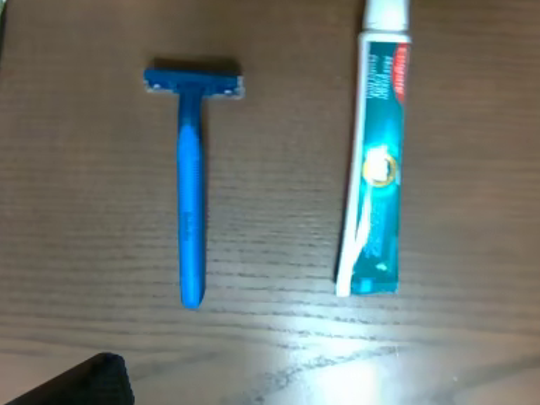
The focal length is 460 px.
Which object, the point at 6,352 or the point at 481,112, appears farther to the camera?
the point at 6,352

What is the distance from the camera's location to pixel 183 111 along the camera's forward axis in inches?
7.91

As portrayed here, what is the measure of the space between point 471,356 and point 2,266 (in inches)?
9.78

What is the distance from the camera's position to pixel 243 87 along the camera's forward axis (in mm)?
213

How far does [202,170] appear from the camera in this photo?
0.22 m

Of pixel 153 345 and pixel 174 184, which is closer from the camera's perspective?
pixel 174 184

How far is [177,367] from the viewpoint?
0.25m

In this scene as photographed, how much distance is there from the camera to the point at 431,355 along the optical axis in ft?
0.79

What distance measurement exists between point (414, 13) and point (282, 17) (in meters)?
0.06

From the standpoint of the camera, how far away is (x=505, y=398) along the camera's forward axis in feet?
0.81

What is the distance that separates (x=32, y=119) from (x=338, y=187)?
5.62 inches

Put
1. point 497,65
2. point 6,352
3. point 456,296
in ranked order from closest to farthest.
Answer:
point 497,65 → point 456,296 → point 6,352

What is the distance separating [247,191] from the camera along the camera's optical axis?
224mm

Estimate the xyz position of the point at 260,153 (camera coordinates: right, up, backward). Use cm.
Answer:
(-0.4, 2.3, -21.9)

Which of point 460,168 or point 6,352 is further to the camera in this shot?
point 6,352

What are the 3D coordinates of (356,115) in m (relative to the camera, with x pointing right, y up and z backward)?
(0.039, 0.038, -0.199)

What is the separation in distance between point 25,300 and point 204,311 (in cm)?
8.8

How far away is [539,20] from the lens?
0.20 m

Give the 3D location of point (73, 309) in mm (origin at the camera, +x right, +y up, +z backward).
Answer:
(-98, -54, -245)

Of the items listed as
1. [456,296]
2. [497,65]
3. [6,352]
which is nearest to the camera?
[497,65]

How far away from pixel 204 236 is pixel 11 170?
0.305 feet

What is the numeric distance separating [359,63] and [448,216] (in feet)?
0.29

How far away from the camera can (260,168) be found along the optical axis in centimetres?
22.1
